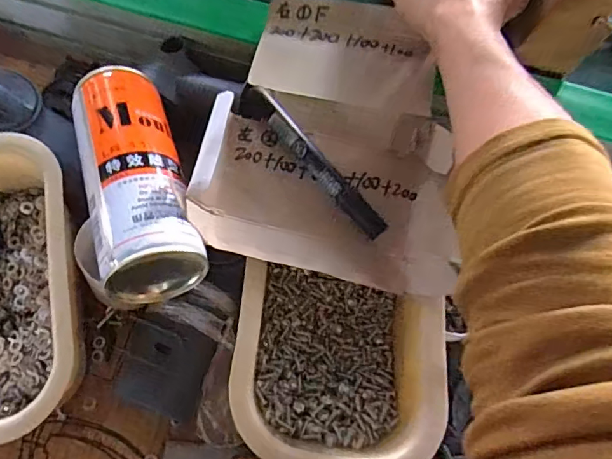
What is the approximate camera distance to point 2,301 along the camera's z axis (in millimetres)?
346

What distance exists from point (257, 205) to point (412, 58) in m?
0.161

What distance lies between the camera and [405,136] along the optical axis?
35.6 centimetres

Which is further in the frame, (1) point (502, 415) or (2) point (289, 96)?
(2) point (289, 96)

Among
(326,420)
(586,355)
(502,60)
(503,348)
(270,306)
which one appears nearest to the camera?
(586,355)

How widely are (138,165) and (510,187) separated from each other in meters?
0.207

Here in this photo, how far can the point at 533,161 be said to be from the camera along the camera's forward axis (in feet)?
0.738

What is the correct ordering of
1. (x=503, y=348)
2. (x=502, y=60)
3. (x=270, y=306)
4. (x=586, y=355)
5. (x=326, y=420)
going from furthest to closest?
(x=270, y=306)
(x=326, y=420)
(x=502, y=60)
(x=503, y=348)
(x=586, y=355)

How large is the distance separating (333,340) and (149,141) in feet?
0.646

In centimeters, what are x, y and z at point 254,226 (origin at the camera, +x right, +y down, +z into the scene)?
(-3.6, -0.2, 33.1)

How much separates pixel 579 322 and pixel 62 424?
33.6cm

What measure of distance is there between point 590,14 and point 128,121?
1.035 ft

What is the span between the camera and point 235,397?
0.292m

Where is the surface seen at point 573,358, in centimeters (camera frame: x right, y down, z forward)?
(8.8, 4.3, 17.8)

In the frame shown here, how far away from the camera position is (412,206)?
1.148 ft

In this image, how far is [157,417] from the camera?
0.355 meters

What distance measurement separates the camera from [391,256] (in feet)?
1.114

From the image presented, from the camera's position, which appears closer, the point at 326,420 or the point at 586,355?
the point at 586,355

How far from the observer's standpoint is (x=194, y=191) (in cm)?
30.3

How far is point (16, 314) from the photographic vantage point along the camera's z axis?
345 millimetres

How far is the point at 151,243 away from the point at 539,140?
0.664 feet

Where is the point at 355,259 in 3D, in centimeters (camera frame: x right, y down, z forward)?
(3.1, 2.0, 33.7)

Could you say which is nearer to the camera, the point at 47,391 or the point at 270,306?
the point at 47,391
